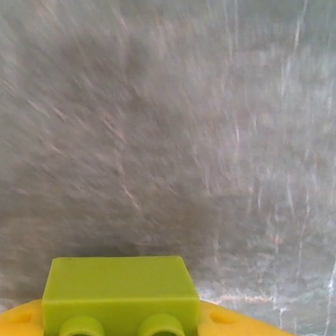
3D dist the spot at (x=161, y=81) to the spot at (x=196, y=194): 3.1 cm.
camera range to the spot at (x=192, y=125): 9.5 cm.
depth at the lime green brick at (x=120, y=319): 7.4 cm.
the lime green brick at (x=120, y=319) to the spot at (x=53, y=99) straight line: 5.3 cm.
